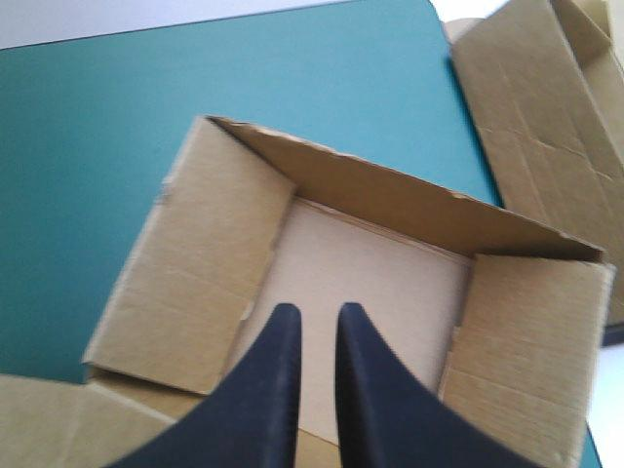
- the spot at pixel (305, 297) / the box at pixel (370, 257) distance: 64 mm
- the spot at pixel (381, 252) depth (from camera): 412 mm
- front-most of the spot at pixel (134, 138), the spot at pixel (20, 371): the spot at pixel (20, 371)
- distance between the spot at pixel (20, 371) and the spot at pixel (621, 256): 452 mm
